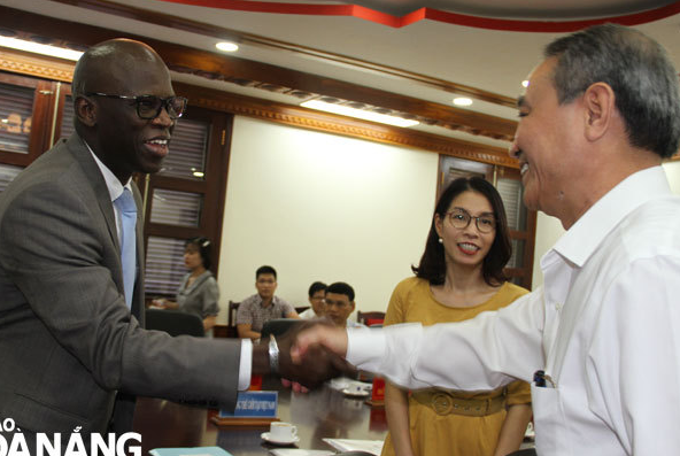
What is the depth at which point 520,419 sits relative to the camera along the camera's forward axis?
2.14m

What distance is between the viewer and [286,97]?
6924mm

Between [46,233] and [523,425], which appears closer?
[46,233]

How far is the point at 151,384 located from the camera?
4.90ft

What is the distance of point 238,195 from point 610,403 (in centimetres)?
639

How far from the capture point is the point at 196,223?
694 centimetres

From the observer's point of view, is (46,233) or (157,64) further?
(157,64)

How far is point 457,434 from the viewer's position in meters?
2.18

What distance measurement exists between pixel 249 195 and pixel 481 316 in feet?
18.5

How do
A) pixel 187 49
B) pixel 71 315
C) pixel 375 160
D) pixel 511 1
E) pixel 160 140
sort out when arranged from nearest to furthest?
pixel 71 315 → pixel 160 140 → pixel 511 1 → pixel 187 49 → pixel 375 160

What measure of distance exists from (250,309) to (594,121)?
5.32 m

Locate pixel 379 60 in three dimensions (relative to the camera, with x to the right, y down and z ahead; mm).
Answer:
(323, -1366, 5598)

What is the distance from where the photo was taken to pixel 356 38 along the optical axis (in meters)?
5.10

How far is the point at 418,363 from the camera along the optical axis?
5.57 feet

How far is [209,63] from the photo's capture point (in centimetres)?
571

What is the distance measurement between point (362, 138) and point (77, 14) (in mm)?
3623

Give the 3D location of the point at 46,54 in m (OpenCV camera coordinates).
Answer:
(-2.58, -1.53, 6.08)

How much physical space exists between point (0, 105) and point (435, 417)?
524 centimetres

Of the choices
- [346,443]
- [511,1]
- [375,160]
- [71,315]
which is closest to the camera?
[71,315]

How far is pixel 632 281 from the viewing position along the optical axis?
927 mm

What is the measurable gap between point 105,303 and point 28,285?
17 cm

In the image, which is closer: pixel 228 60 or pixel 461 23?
pixel 461 23

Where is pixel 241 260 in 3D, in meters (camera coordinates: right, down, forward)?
(-1.02, 0.33, 7.13)
